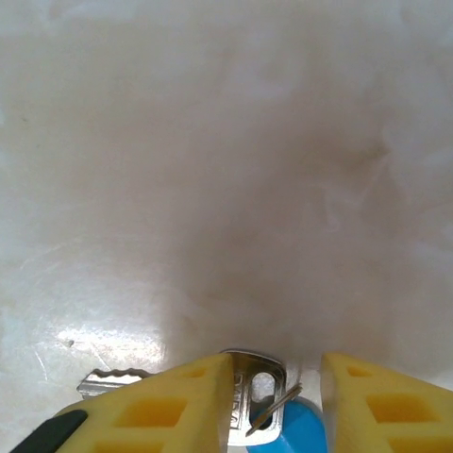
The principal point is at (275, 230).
[request] Where does the silver blade lie, in centimeters, relative to the point between the gripper's closed fingertips? Use camera axes x right, y down, z forward.
[reply] (-4.5, 0.5, 0.3)
[request] Estimate where the blue-headed key is relative to the camera in 3D, returning x, y, z in centimeters with axes x right, y down, z forward.
[reply] (0.8, 5.4, 10.0)
